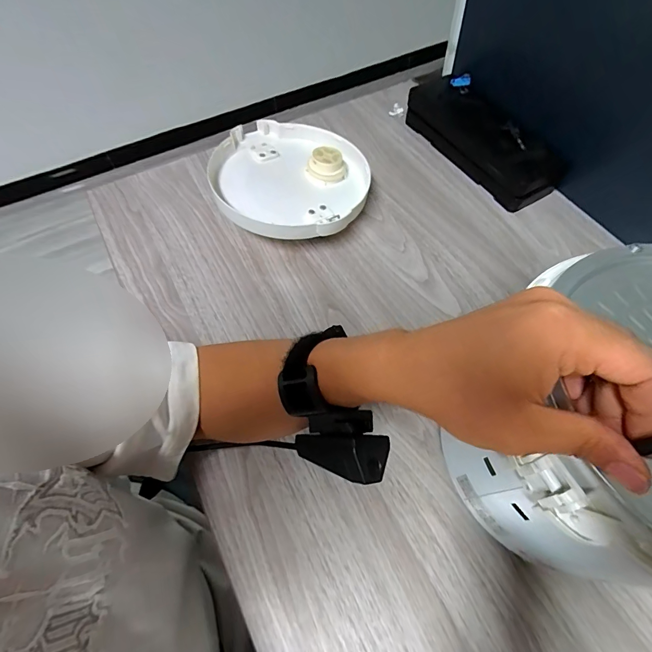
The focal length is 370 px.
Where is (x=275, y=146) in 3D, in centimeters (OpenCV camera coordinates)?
(-7.4, -26.3, 54.6)

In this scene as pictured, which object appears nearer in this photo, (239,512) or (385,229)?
(239,512)

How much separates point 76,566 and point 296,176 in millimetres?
475

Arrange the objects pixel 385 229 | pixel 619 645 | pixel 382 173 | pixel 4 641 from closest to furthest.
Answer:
pixel 4 641 < pixel 619 645 < pixel 385 229 < pixel 382 173

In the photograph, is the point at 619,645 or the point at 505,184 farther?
the point at 505,184

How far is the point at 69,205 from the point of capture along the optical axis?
1465mm

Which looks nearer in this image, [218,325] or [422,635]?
[422,635]

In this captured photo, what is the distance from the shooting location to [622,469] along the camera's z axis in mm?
155

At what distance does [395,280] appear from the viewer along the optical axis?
0.473m

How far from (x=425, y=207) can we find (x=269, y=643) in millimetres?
515

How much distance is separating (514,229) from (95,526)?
21.86 inches

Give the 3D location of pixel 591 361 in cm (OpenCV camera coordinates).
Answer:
(10.5, 1.4, 14.8)

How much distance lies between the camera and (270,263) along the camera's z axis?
47.7cm

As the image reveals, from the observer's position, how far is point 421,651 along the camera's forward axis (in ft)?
0.964

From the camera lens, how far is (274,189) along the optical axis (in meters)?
0.515

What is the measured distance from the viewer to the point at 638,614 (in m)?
0.304

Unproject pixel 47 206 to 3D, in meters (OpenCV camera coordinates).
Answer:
(-1.114, -0.478, 1.492)

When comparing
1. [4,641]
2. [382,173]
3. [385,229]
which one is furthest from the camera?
[382,173]

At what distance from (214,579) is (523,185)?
23.90 inches

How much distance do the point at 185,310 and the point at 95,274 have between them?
122.6 cm

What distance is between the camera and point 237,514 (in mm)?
342

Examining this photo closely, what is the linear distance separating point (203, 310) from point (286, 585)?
0.966 ft

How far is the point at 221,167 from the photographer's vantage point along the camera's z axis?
50.6 centimetres
